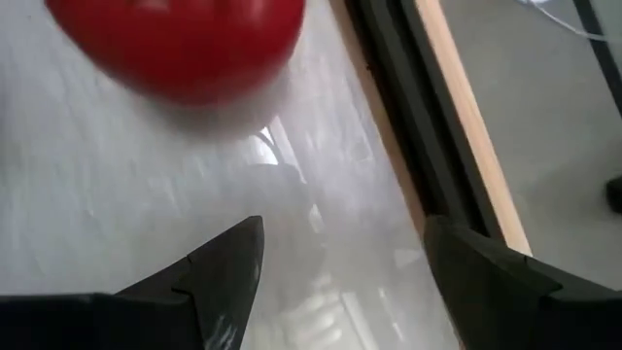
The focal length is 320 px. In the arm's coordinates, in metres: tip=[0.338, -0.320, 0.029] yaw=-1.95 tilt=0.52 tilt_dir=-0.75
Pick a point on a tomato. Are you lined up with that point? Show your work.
Tomato: at (192, 50)
Spot straight below the gripper: (329, 228)
Gap right in the picture: about -0.047 m
Gap up in the picture: about 0.044 m
Picture right, in the arm's axes = (cos(yaw), sin(yaw)) = (cos(-1.95), sin(-1.95)) = (-0.370, -0.929)
Picture up, in the arm's axes = (-sin(yaw), cos(yaw)) = (0.929, -0.370)
Move = gap right * picture right + gap up * picture up = -0.047 * (-0.370, -0.929) + 0.044 * (0.929, -0.370) = (0.058, 0.027) m
Target = tip + move = (0.338, -0.320) + (0.058, 0.027) = (0.396, -0.293) m
Distance to move = sqrt(0.058^2 + 0.027^2) = 0.064 m
Lined up (within 0.02 m)? 0.064 >= 0.02, so no
